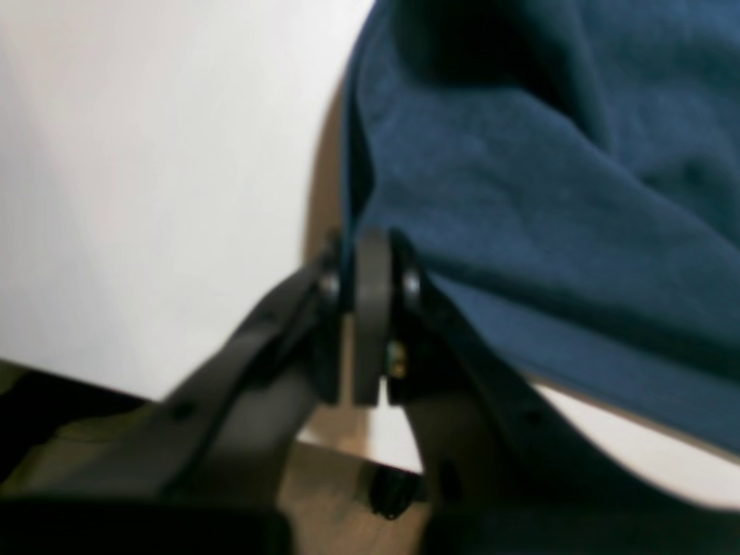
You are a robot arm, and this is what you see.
- the point at <171, 154> depth value: 10.4 centimeters
- measured depth of the point at <13, 183>: 10.0 centimeters
- true distance the point at <36, 287> to the point at <171, 154>: 5.0 centimeters
- camera depth of the point at <217, 308>: 11.3 centimeters
- the point at <8, 26> distance from viewpoint: 9.4 centimeters
- range the point at <217, 308> to the point at <92, 167>: 4.7 centimeters
- camera range to the point at <10, 151>: 9.9 centimeters
- depth of the point at <92, 167>: 10.2 centimeters
